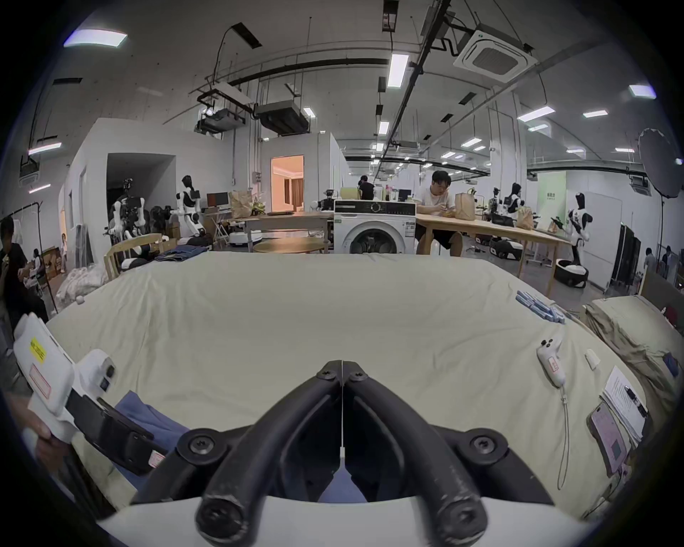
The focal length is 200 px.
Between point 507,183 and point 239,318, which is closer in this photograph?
point 239,318

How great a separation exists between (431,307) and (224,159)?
6.763 m

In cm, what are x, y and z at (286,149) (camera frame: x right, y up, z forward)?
(-177.7, 396.0, 554.4)

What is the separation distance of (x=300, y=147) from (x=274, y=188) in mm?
1642

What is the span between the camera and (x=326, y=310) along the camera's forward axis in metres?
0.492

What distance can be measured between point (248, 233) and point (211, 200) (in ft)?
12.968

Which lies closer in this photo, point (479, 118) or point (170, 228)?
point (170, 228)

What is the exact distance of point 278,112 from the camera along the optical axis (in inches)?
153.69

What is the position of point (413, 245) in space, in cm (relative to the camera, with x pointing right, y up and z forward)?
(51.4, 20.1, 139.8)

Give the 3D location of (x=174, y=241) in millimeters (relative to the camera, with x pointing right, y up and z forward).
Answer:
(-2707, 515, 2530)

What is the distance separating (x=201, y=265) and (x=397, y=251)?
49.00 inches

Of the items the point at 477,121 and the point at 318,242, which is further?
the point at 477,121

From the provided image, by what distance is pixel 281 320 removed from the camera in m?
0.441

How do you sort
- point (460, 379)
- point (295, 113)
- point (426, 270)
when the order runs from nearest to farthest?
point (460, 379), point (426, 270), point (295, 113)

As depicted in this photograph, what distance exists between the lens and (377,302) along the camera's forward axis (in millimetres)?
527

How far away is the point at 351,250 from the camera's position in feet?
4.859

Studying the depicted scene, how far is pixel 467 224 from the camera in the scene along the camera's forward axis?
1.265 meters

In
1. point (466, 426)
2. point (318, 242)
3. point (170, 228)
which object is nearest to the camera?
point (466, 426)

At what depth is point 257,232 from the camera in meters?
3.883

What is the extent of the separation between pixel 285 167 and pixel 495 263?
6.726 m

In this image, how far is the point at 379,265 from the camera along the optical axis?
0.847 m

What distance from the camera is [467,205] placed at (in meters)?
1.555

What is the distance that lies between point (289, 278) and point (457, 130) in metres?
8.987
